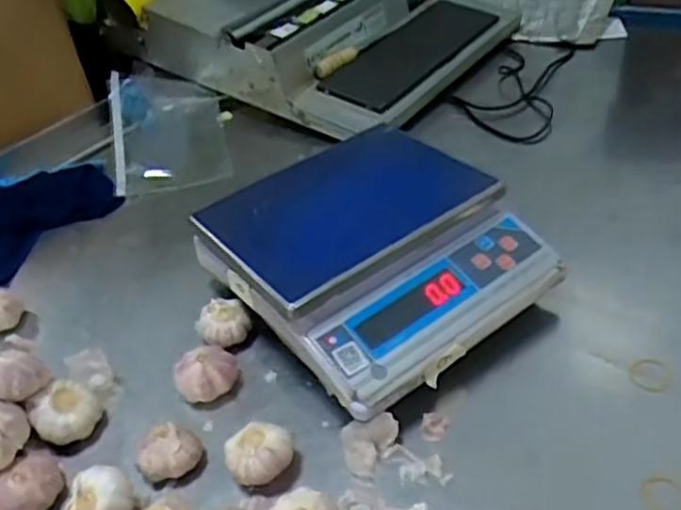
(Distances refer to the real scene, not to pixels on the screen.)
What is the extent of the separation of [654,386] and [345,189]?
415mm

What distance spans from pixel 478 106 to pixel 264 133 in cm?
36.8

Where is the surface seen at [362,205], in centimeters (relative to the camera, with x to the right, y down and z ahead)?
(2.8, -6.2, 85.7)

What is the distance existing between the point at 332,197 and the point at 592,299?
33.4cm

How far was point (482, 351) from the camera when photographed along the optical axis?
67.9 centimetres

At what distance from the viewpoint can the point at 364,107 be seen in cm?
110.5

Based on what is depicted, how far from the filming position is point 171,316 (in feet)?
2.691

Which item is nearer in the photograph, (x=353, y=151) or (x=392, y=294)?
(x=392, y=294)

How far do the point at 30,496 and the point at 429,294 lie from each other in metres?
0.403

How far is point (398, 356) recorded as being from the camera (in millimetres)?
625

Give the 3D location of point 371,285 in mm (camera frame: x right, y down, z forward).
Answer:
(30, 29, 655)

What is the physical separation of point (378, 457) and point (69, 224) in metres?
0.585

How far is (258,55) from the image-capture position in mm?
1043

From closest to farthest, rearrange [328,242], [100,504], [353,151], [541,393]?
[100,504] → [541,393] → [353,151] → [328,242]

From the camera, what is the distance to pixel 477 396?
0.653 meters

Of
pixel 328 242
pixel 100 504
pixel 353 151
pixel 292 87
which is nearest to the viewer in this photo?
pixel 100 504

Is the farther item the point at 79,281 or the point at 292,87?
the point at 292,87

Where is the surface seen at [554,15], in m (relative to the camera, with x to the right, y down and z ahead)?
(0.483, -0.541, 1.512)

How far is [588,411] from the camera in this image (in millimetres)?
630

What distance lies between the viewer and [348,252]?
35.57 inches

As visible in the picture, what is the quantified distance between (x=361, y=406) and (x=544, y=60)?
1.023 meters

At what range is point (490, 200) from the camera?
0.733m

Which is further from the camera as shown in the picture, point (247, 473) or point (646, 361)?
point (646, 361)
